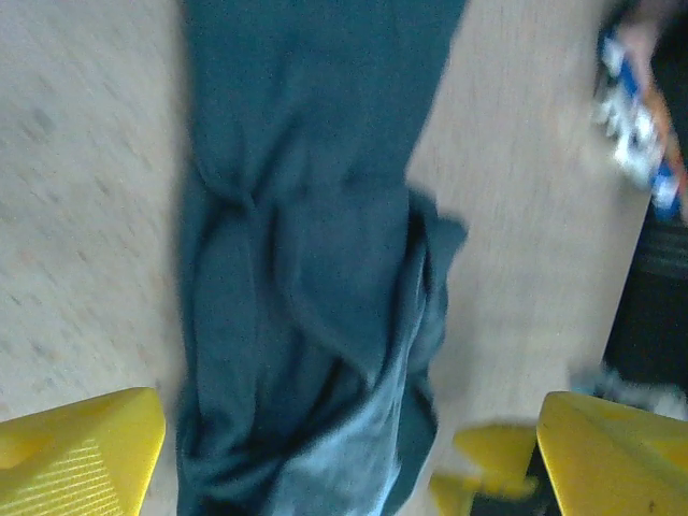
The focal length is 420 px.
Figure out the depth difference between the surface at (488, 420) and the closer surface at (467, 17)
15.5 centimetres
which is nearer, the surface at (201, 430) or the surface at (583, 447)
the surface at (583, 447)
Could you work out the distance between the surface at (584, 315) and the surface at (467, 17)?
42.0 centimetres
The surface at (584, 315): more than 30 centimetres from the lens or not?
yes
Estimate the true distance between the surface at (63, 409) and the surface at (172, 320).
12.5 centimetres
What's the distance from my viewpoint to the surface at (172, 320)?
20.0 centimetres
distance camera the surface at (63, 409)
7.8 centimetres
